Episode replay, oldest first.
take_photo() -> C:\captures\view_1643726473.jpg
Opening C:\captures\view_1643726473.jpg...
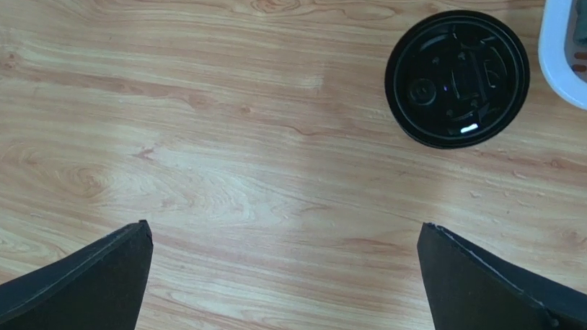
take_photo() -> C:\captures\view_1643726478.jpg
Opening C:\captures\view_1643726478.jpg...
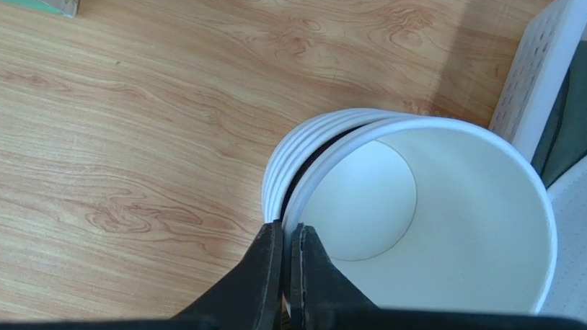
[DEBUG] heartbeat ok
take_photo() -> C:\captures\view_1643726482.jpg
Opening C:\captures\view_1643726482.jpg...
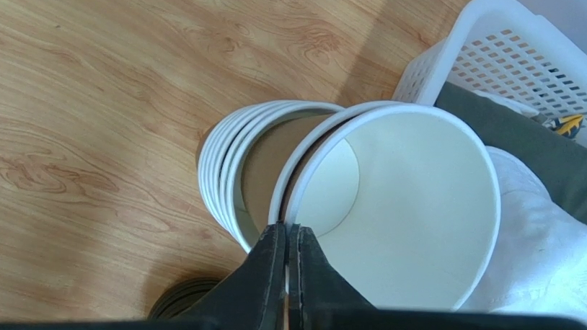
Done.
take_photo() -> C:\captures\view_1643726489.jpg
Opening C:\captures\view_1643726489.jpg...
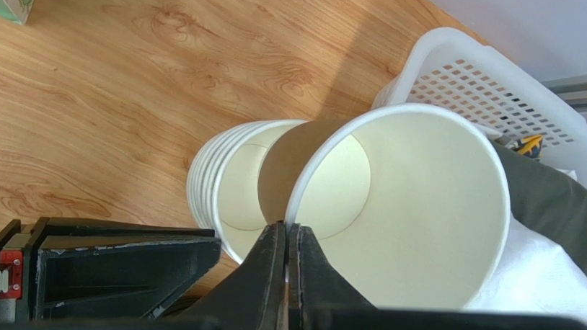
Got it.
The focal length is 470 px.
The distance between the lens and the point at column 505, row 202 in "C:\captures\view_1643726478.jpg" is 158mm.
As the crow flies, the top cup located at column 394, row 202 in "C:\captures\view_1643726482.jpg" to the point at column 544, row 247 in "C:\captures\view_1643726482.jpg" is 130mm.
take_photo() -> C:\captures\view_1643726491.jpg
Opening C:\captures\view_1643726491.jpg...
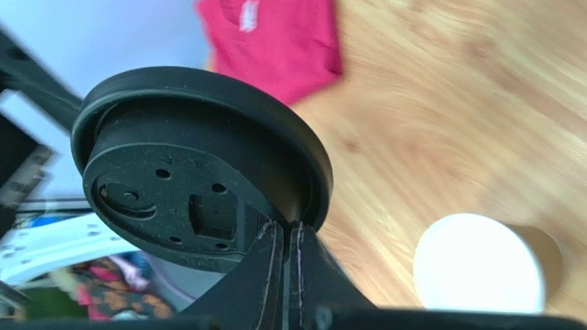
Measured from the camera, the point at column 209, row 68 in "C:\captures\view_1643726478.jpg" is 328mm away.
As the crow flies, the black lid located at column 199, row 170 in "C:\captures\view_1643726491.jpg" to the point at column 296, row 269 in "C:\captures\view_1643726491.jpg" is 46mm.
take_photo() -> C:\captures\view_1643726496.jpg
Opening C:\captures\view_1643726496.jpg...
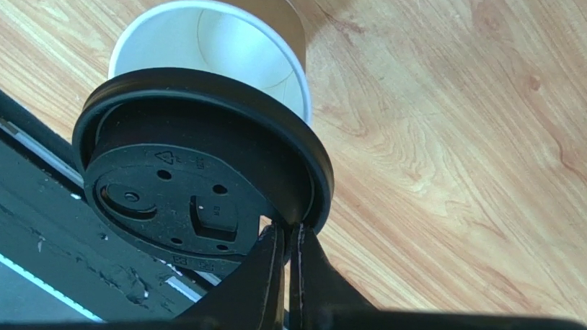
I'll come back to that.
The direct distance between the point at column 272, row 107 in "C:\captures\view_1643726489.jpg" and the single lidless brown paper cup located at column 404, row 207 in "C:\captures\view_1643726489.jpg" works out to 255mm.
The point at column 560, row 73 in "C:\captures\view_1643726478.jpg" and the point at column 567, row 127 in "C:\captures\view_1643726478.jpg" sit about 37mm from each other.
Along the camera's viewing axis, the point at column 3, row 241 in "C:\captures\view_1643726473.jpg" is 493mm out.
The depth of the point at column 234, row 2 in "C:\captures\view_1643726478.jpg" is 324mm.
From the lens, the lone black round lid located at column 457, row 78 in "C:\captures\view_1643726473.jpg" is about 326mm away.
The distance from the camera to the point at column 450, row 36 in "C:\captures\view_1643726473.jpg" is 315mm.
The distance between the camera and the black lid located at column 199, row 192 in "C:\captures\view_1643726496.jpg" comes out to 139mm.
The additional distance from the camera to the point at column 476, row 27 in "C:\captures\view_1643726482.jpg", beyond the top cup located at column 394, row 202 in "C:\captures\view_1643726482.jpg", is 159mm.
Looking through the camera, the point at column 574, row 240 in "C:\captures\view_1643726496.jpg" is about 326mm away.
